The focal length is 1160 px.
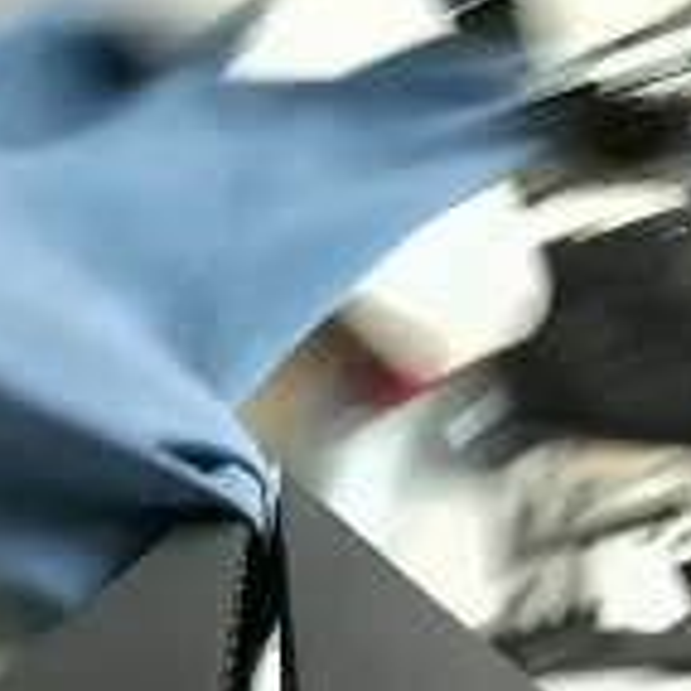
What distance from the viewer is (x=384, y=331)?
103.6 cm

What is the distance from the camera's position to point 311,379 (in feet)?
3.160

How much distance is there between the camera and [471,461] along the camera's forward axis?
4.141 ft

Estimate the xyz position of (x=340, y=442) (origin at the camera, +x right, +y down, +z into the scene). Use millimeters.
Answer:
(-4, 83, 994)

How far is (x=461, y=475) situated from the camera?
4.099 ft

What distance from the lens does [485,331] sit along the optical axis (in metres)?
1.057

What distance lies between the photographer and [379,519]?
102.1cm

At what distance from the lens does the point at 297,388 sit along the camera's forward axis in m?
0.931

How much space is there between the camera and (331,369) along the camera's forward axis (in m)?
1.008

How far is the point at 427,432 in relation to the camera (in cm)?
121.1
